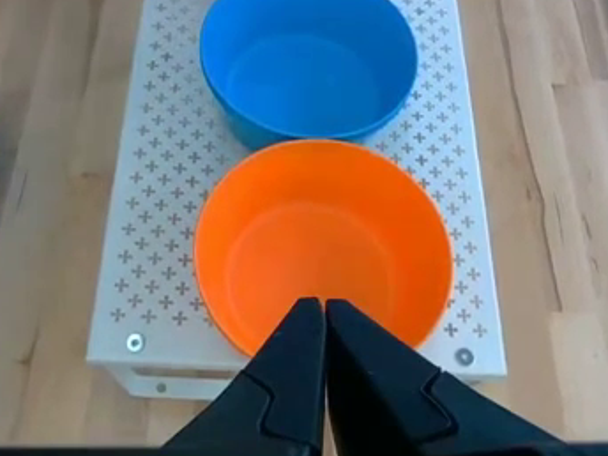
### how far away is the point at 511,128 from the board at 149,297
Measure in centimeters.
38.7 centimeters

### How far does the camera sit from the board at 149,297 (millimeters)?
299 millimeters

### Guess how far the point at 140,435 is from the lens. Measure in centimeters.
39.3 centimeters

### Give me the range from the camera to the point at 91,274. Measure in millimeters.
435 millimeters

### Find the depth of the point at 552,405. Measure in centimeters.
43.8 centimeters

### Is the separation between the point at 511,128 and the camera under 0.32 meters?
no

